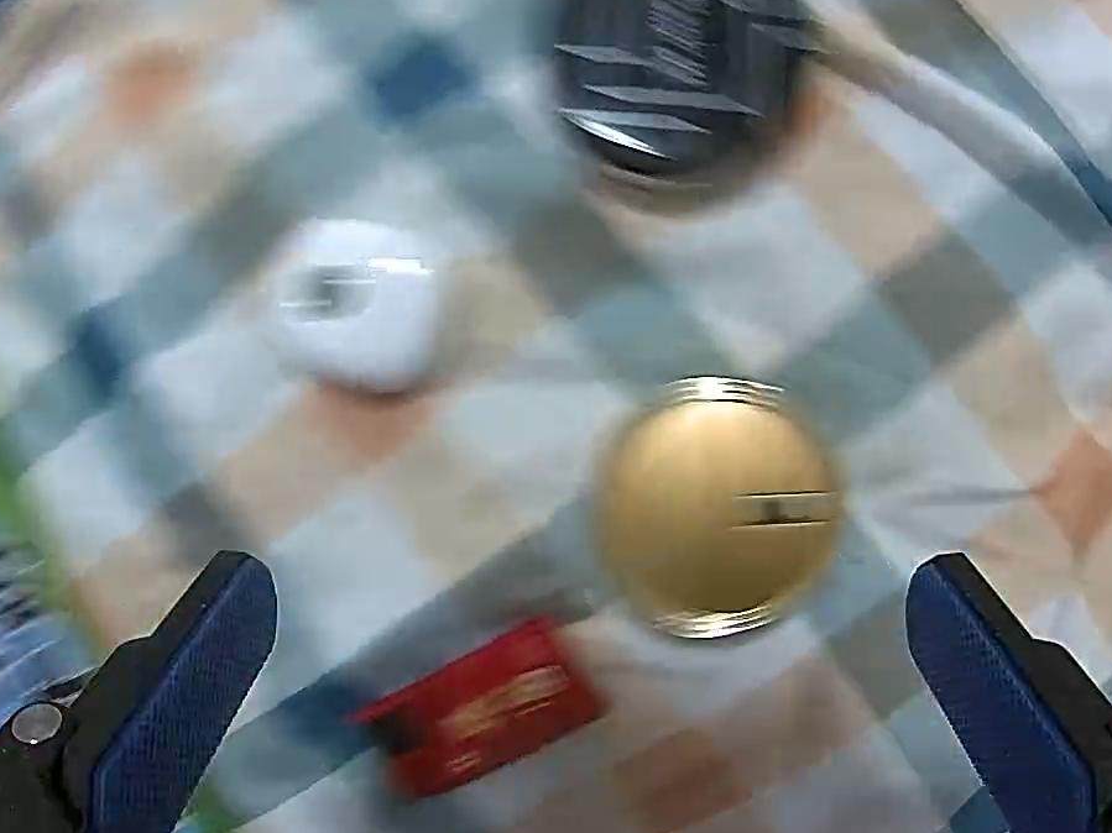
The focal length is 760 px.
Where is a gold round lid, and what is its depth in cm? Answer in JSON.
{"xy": [719, 503], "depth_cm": 18.8}
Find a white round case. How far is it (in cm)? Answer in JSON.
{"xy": [360, 305], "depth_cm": 21.2}
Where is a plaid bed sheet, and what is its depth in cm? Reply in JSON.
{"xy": [1028, 367], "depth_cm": 19.1}
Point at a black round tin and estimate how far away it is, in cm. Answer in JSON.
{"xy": [682, 46], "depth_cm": 19.6}
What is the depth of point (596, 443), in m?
0.210
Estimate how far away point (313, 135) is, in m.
0.230
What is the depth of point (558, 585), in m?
0.207
